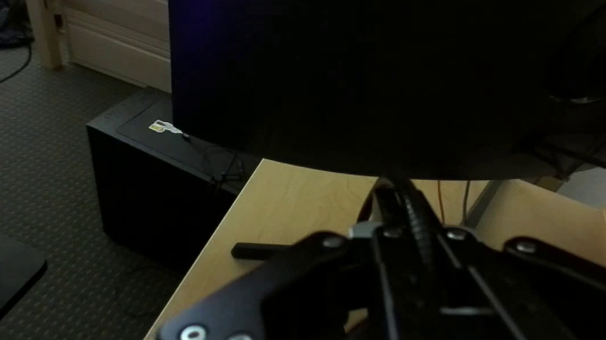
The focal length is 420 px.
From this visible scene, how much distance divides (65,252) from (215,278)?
1021mm

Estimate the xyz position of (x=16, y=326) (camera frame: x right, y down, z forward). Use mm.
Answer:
(-732, 403, 1132)

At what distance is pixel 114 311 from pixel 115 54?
1.210m

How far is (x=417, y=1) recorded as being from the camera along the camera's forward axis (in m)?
0.310

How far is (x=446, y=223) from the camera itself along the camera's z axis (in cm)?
64.2

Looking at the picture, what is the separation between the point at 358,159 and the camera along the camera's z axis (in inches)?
18.02

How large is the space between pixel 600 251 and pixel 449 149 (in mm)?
454

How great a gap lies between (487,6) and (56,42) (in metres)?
2.042

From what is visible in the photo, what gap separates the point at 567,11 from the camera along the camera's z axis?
12.79 inches

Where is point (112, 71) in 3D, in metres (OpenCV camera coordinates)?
(-0.878, -0.455, 2.007)

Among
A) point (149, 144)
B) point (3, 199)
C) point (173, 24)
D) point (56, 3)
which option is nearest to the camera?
point (173, 24)

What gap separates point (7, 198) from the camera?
139.8 cm

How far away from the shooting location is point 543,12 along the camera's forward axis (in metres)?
0.325

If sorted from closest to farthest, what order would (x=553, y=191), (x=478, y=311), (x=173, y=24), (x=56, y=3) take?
1. (x=478, y=311)
2. (x=173, y=24)
3. (x=553, y=191)
4. (x=56, y=3)

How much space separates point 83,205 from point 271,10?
1335 mm

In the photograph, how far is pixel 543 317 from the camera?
0.272ft

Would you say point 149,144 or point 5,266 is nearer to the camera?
point 5,266

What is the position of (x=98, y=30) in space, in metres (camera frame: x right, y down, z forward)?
(-0.888, -0.609, 1.896)

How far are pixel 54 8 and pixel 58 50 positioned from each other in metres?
0.180

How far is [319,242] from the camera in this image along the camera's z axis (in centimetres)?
11.9

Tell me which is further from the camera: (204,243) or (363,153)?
(204,243)

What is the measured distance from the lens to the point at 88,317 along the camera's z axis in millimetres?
1185
